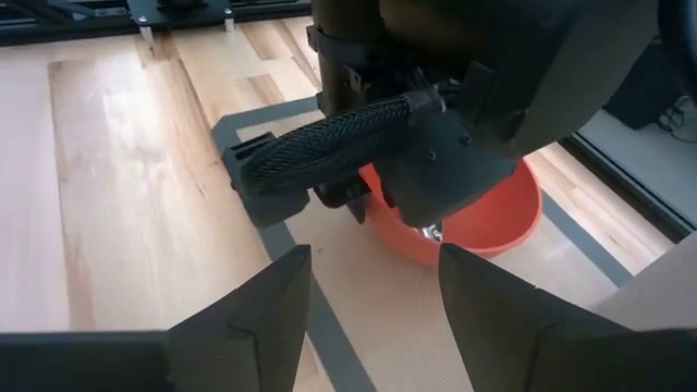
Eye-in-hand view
**Question:** Estimate how far from the lens the red bowl seen at (496, 222) is.
[1] 0.68 metres
[2] 0.32 metres
**Answer:** [2]

**Question:** Estimate how far from the lens the spot at (187, 211) is.
[1] 0.31 metres
[2] 0.07 metres
[3] 0.15 metres
**Answer:** [1]

**Question:** Estimate how far from the lens the spot at (227, 72) is.
[1] 0.44 metres
[2] 0.79 metres
**Answer:** [1]

**Question:** Estimate how far from the lens the spot at (45, 58) is.
[1] 0.84 metres
[2] 0.20 metres
[3] 0.09 metres
[4] 0.41 metres
**Answer:** [4]

